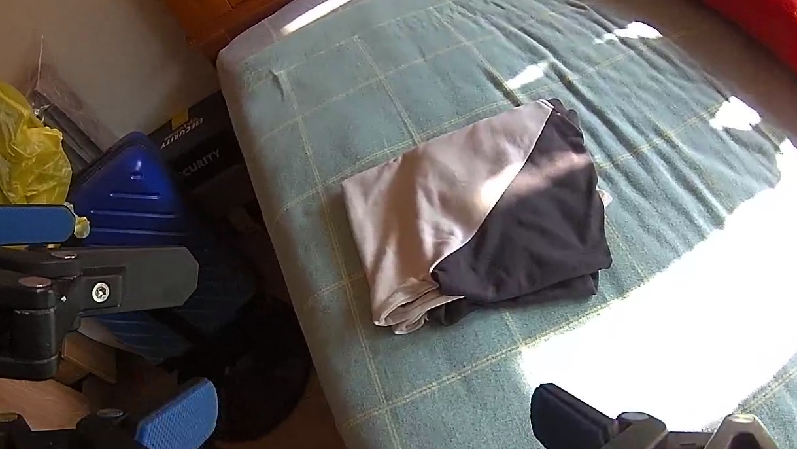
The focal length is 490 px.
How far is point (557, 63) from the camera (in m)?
0.645
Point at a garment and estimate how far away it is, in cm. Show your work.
Location: (488, 213)
Opposite edges: (357, 245), (596, 191)
Span in the image = √((596 - 357)² + (245 - 191)²) = 245 px
Physical span ≈ 27.6 cm
Depth = focal length · physical span / span in the image = 490 · 27.6 / 245 = 55.2 cm
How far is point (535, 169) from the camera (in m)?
0.514
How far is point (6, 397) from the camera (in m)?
0.936
